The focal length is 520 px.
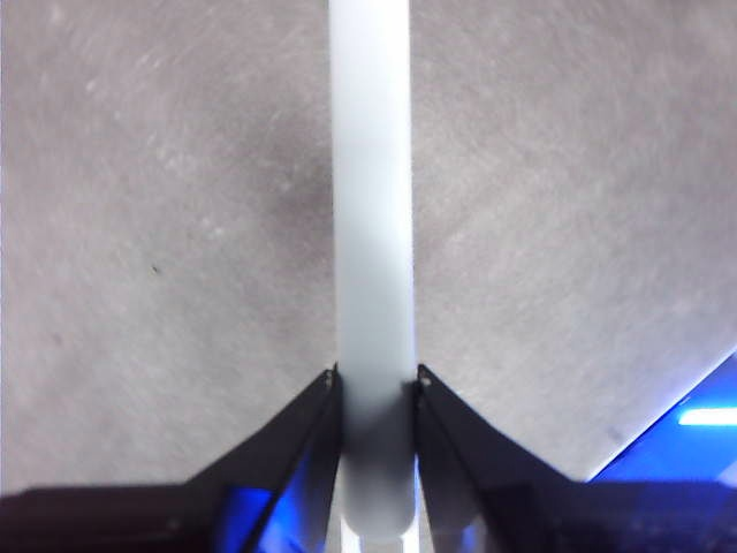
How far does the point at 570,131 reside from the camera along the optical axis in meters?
0.31

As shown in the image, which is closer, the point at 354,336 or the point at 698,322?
the point at 354,336

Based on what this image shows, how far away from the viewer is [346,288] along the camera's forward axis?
114 mm

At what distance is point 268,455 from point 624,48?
32.9cm

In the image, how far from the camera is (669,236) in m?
0.29

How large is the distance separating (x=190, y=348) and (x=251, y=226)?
8.2 cm

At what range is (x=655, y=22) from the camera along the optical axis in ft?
1.04

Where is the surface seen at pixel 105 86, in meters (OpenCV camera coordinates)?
(-0.181, -0.127, 0.350)

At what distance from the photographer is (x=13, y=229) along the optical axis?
0.34 meters

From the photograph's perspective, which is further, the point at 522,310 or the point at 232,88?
the point at 232,88

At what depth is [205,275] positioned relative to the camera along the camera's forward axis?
0.32 meters

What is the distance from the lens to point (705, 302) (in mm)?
287

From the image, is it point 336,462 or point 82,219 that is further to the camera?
point 82,219

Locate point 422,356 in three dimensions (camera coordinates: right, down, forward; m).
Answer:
(0.026, 0.045, 0.298)

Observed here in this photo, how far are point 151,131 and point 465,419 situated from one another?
1.035 feet

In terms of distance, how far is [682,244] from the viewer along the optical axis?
29.3cm

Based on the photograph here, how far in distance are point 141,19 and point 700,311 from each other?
39.5 cm

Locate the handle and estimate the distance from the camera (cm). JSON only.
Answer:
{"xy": [371, 230], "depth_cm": 11.2}
